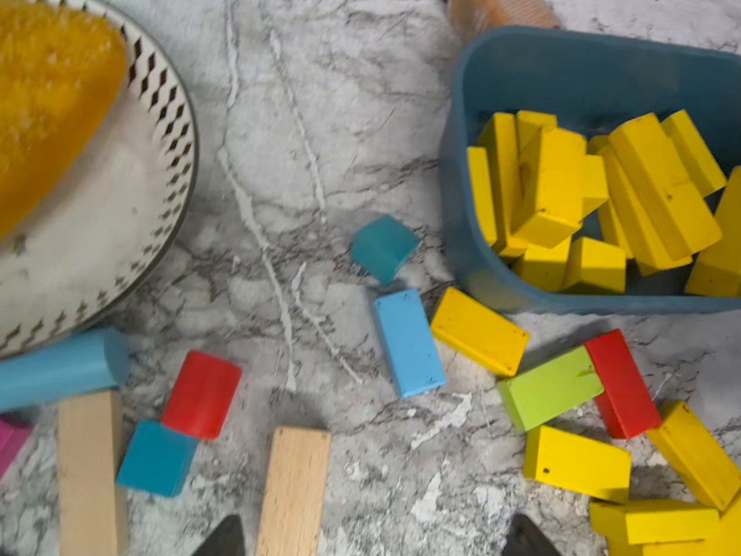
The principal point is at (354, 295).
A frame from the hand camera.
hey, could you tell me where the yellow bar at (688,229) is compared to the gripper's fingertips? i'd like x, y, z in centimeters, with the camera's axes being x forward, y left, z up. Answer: [14.9, -19.4, 9.5]
